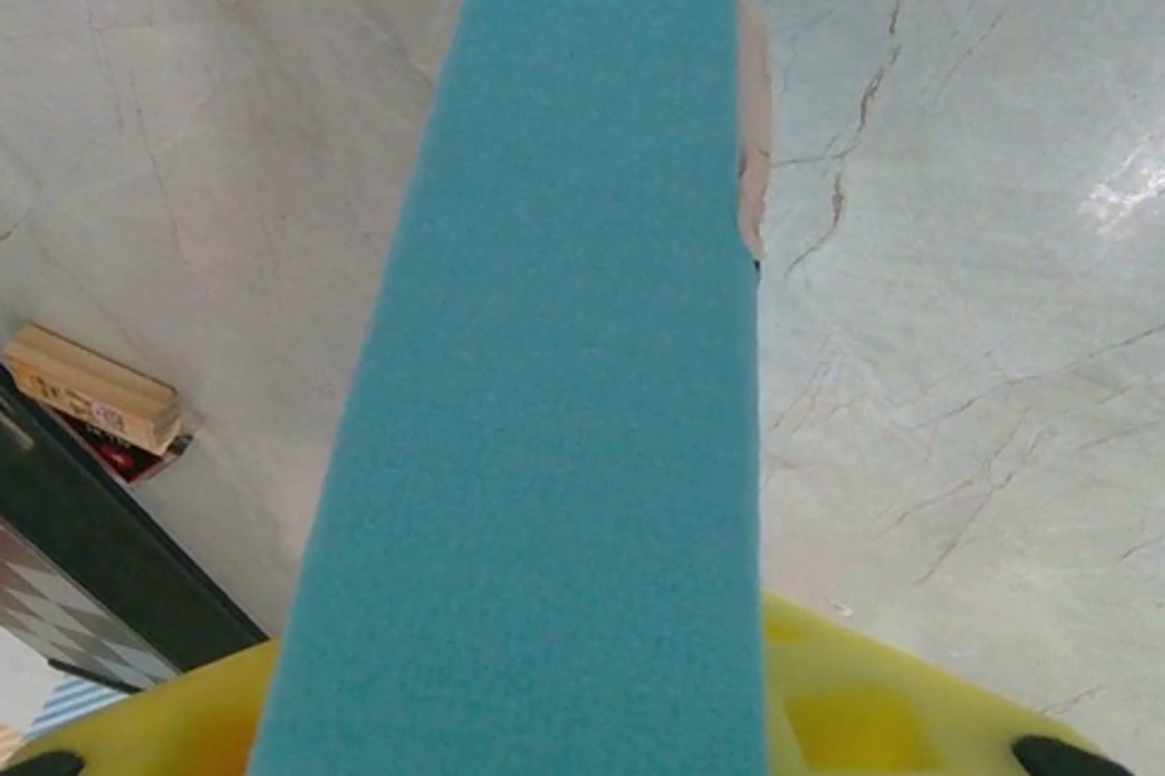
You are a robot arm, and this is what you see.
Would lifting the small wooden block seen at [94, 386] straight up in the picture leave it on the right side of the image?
No.
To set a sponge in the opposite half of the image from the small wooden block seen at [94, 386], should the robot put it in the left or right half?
Right.
